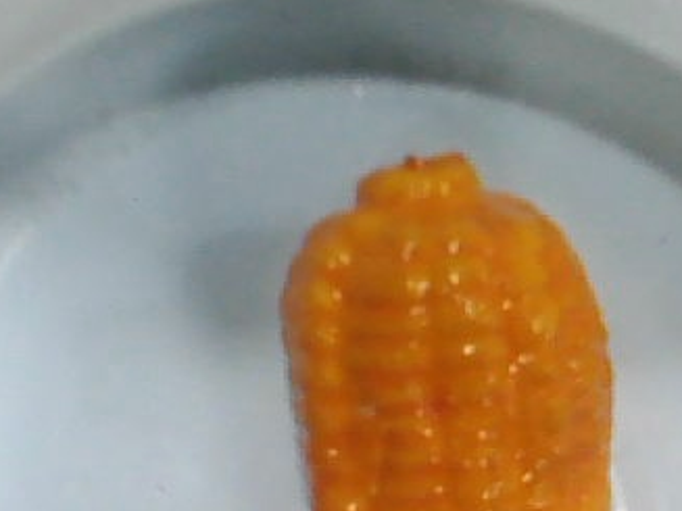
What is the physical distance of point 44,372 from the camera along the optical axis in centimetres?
18.1

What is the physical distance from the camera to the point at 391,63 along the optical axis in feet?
0.544

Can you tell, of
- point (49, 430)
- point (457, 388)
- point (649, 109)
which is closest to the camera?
point (457, 388)

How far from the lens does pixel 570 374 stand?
0.132 metres

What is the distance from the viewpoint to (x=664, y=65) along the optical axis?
16.0cm

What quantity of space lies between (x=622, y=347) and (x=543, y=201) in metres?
0.028

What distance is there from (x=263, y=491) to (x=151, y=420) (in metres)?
0.023

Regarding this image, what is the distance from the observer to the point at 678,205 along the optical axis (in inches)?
6.46

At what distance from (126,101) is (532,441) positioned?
0.087 meters

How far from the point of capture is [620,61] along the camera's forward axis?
16.1cm

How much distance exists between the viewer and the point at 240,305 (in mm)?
175

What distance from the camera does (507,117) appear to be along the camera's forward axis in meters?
0.165

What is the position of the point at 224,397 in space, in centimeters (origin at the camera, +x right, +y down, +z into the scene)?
(-2.0, 2.5, 17.8)

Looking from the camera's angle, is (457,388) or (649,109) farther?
(649,109)

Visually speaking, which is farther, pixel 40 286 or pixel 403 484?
pixel 40 286

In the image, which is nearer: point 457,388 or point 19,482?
point 457,388

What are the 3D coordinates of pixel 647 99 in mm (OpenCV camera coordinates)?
(49, -25, 162)

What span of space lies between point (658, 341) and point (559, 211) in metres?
0.028

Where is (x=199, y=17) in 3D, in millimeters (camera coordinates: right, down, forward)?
(-22, -37, 167)

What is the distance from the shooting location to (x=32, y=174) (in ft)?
0.576

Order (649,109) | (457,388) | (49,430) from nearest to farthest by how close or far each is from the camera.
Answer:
(457,388) < (649,109) < (49,430)

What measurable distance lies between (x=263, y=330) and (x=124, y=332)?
2.4 centimetres

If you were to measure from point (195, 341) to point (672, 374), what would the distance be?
3.20 inches
